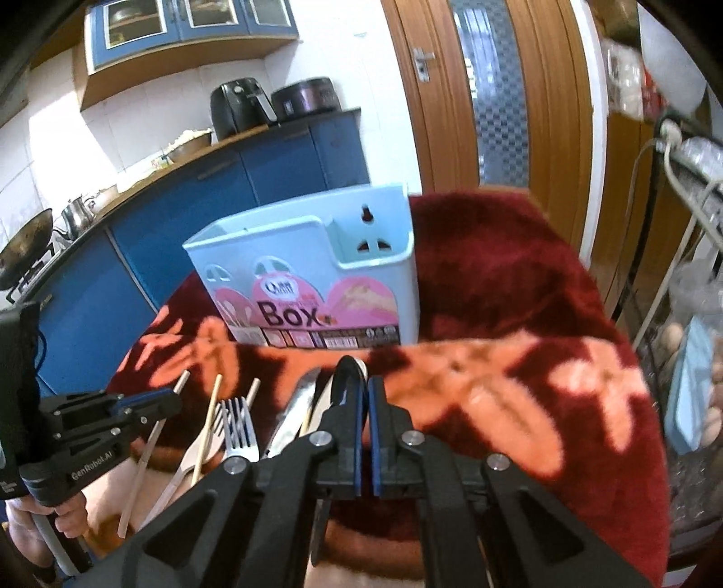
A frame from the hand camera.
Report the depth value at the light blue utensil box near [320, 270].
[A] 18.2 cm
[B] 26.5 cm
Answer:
A
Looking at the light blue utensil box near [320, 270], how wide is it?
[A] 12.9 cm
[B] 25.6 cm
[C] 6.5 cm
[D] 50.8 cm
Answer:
A
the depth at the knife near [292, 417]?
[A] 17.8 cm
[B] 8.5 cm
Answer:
A
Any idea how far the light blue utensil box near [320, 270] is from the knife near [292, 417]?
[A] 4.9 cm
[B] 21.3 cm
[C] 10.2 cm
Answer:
C
